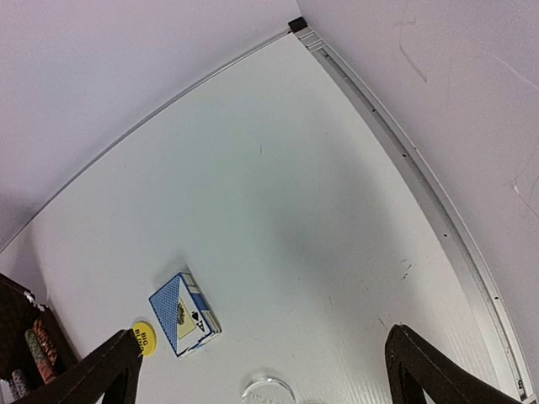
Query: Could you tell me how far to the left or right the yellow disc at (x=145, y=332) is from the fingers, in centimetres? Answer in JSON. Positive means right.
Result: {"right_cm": -16.3}
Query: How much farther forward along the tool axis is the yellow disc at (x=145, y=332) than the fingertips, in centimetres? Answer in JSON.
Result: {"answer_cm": 17.8}
